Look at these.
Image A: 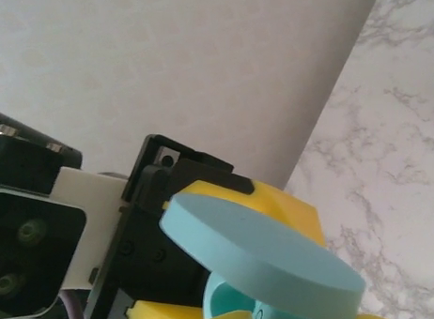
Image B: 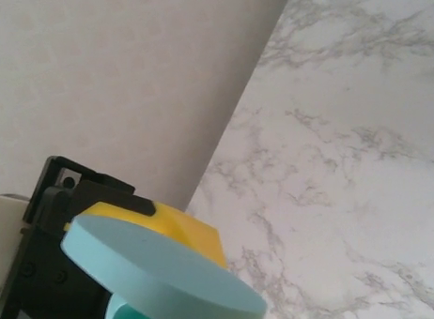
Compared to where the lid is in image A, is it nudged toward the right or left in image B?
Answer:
left
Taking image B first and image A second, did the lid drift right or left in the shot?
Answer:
right
